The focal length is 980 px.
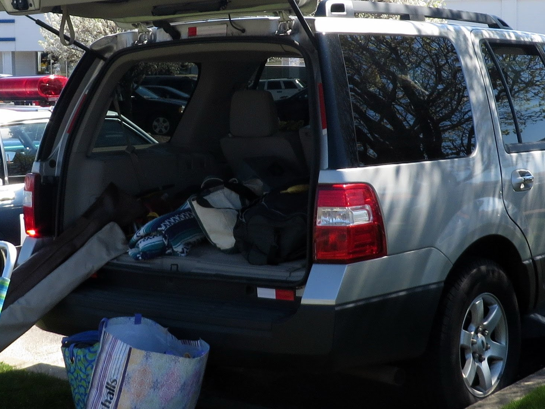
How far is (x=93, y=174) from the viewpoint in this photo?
18.2 ft

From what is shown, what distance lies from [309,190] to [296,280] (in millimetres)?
418

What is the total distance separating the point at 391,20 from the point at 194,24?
0.99m

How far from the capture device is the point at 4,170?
24.7 ft

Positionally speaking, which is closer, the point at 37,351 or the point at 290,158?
the point at 290,158

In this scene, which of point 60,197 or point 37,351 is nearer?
point 60,197

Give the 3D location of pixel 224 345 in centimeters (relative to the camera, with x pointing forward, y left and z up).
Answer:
(439, 21, -62)

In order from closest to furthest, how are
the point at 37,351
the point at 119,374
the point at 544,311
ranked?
1. the point at 119,374
2. the point at 544,311
3. the point at 37,351

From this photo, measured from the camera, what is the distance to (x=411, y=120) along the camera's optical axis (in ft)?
14.8

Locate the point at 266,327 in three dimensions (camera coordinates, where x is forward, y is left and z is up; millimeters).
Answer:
(4245, 26, -530)

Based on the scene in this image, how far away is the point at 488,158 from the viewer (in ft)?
15.6

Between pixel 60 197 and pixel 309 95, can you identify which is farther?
pixel 60 197

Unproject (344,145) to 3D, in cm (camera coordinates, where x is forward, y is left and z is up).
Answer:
(417, -31, 25)

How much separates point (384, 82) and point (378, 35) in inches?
9.3

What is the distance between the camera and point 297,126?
585 cm

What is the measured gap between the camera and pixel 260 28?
14.9 feet

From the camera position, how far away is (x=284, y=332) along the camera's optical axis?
4.18 meters

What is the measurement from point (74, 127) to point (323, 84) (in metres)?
1.76

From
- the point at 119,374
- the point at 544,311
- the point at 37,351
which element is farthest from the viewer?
the point at 37,351

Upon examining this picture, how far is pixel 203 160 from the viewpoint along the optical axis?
6.02 meters

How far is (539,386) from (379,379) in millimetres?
870

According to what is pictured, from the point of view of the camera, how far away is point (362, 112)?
14.2 ft

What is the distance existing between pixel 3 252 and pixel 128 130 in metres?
2.03
